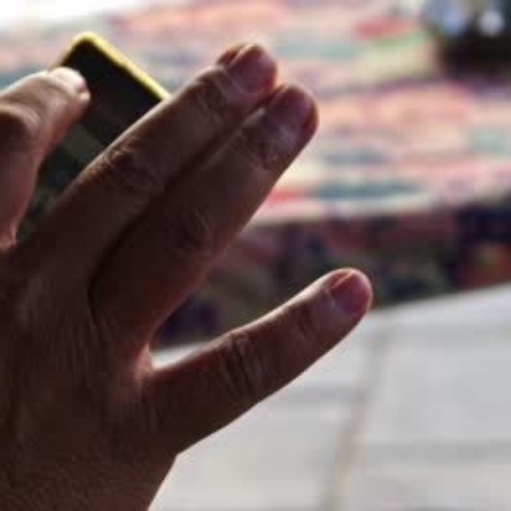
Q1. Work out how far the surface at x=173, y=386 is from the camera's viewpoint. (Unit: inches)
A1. 27.0 inches

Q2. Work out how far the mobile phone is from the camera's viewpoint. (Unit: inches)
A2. 30.8 inches

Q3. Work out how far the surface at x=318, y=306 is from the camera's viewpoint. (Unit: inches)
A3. 27.4 inches

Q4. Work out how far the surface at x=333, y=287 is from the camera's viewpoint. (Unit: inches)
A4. 27.5 inches

